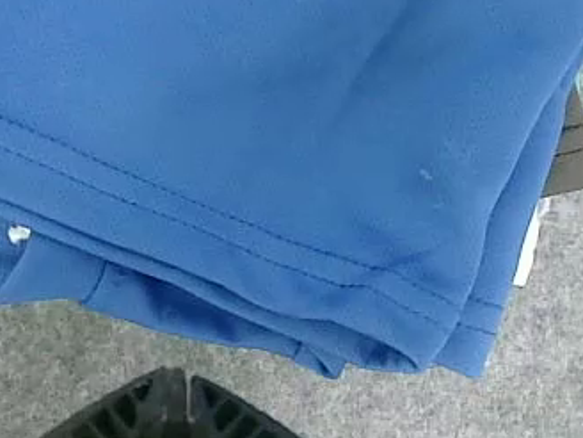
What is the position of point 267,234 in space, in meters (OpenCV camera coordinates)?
(-0.006, 0.004, 0.193)

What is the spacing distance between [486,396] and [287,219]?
0.474 ft

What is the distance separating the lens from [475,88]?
19.6cm

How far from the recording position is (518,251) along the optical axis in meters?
0.207

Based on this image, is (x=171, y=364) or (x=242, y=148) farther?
(x=171, y=364)

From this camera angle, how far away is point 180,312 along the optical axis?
200mm

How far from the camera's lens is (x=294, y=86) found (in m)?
0.196

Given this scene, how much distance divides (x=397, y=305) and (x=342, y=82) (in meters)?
0.055

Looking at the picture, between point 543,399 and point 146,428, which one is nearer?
point 146,428

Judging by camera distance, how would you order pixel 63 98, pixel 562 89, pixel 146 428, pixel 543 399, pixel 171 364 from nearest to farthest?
pixel 146 428 → pixel 63 98 → pixel 562 89 → pixel 171 364 → pixel 543 399

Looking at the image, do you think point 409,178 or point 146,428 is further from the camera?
point 409,178

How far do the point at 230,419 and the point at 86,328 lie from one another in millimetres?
149

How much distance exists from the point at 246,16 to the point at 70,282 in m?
0.077

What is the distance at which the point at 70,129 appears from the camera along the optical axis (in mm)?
184

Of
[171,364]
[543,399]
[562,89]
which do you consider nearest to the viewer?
[562,89]

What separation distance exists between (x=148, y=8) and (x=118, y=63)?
0.049 feet

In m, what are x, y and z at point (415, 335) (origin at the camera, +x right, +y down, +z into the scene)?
(0.028, 0.026, 0.181)

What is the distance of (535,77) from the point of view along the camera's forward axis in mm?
196

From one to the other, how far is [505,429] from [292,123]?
0.552ft

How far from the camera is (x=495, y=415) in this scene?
30.1 centimetres

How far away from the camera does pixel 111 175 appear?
18.6cm

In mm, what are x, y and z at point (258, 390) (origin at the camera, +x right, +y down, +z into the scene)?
(-11, 60, 278)

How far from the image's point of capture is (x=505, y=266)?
0.205 m
